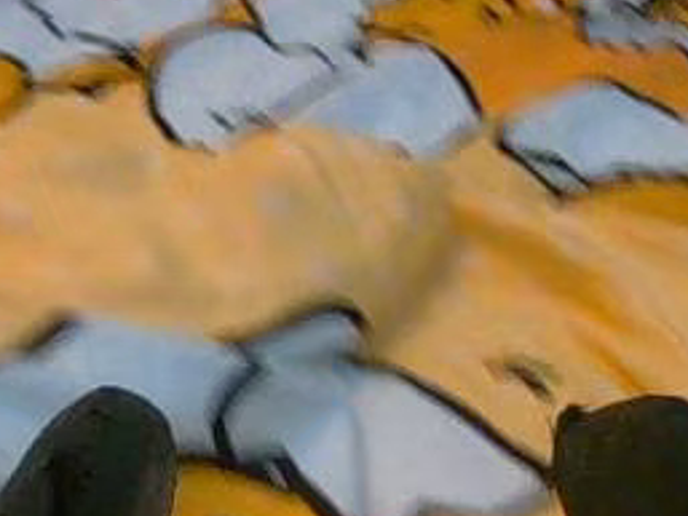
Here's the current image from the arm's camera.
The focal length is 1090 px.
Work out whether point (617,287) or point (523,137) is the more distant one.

point (523,137)

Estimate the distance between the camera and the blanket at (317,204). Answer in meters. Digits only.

0.341

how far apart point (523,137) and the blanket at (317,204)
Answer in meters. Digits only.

0.170

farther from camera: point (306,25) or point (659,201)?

point (306,25)

